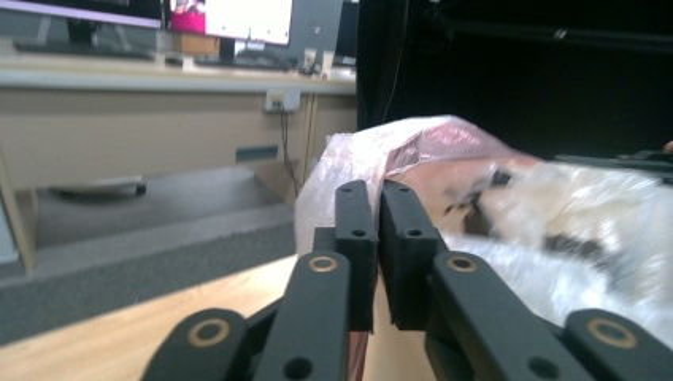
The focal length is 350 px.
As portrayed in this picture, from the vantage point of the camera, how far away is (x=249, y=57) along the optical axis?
181.9 centimetres

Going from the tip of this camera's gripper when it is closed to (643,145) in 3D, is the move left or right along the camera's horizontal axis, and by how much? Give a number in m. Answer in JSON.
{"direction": "right", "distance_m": 0.829}

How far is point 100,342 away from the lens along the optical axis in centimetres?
38.5

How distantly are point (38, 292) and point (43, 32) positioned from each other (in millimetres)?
1199

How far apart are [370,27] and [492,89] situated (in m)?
0.527

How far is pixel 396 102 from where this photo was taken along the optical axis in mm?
1513

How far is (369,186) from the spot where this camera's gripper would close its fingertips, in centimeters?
1.0

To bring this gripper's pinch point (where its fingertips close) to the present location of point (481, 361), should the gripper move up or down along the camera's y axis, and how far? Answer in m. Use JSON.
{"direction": "down", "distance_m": 0.018}

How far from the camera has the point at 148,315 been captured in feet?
1.406

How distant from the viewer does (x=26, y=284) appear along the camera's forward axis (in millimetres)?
1178

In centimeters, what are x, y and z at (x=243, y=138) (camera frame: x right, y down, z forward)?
(-41.9, -23.1, 153.8)

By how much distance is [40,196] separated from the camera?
166.5cm

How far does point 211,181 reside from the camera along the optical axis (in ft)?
6.847

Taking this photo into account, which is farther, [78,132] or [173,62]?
[173,62]

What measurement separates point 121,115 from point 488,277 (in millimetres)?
1430

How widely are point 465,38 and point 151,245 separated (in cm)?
154.3

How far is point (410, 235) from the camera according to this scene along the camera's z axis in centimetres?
8.2

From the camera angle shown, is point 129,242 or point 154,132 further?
point 129,242

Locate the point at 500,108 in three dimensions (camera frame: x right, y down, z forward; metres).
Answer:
(0.603, -0.303, 1.269)

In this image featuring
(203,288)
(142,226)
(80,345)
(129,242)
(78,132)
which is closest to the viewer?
(80,345)

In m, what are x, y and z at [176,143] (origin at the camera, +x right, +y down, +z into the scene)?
(-0.643, -0.188, 1.377)

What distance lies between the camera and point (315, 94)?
5.399 feet

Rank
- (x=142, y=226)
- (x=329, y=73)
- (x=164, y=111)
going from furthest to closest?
(x=329, y=73) → (x=142, y=226) → (x=164, y=111)

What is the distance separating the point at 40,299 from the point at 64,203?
67.0 cm

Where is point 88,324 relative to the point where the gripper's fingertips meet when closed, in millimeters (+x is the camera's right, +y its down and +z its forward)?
(-303, 150, 288)

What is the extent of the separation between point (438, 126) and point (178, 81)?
1338mm
